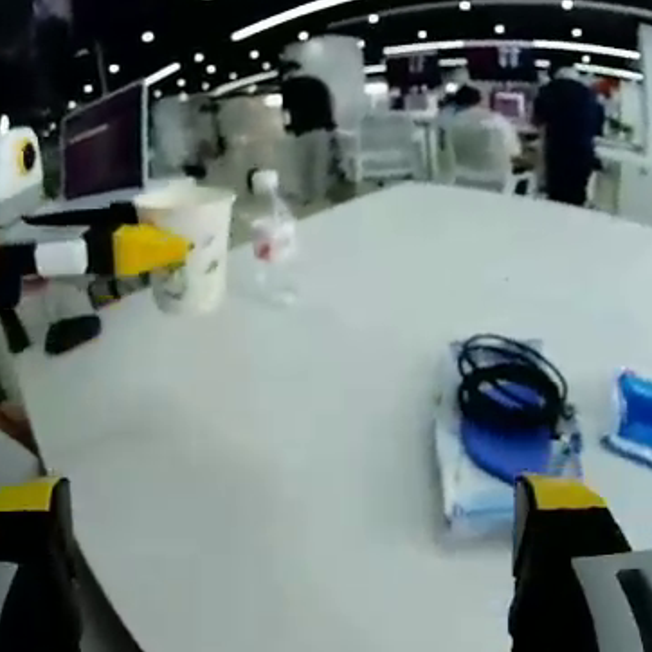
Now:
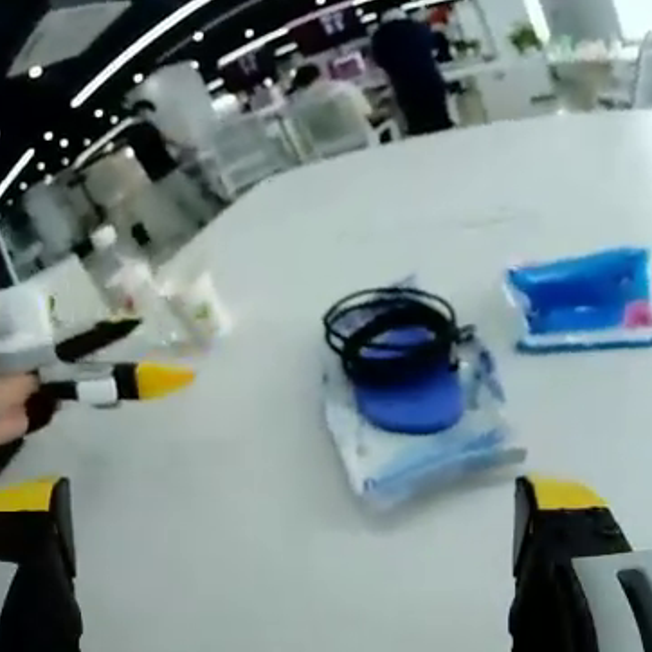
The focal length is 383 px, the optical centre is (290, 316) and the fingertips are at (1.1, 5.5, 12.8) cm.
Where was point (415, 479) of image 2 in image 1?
[495, 521]
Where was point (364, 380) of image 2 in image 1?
[472, 416]
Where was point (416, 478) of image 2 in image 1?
[497, 520]
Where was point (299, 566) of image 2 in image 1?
[367, 565]
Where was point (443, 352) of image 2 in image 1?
[550, 420]
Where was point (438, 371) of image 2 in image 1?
[539, 435]
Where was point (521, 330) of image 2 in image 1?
[612, 428]
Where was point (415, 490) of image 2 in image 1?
[490, 531]
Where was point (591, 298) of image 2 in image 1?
out of view
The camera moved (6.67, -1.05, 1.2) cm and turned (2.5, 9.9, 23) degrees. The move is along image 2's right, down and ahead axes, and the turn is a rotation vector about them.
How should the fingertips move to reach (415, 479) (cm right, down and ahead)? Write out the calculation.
In image 1: (495, 521)
Lens distortion: too large to triangulate
Estimated depth ≈ 19.0 cm
Right of the camera ≈ 6.9 cm
Down from the camera ≈ 9.1 cm
Offset = (right, down, depth) - fingertips = (6.9, 9.1, 19.0) - (1.1, 5.5, 12.8) = (5.8, 3.6, 6.2) cm
Would closing now pinch that exact spot? no
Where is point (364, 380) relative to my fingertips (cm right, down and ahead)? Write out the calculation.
In image 1: (472, 416)
Lens distortion: too large to triangulate
Estimated depth ≈ 28.4 cm
Right of the camera ≈ 5.6 cm
Down from the camera ≈ 4.9 cm
Offset = (right, down, depth) - fingertips = (5.6, 4.9, 28.4) - (1.1, 5.5, 12.8) = (4.5, -0.6, 15.6) cm
Would closing now pinch that exact spot? no
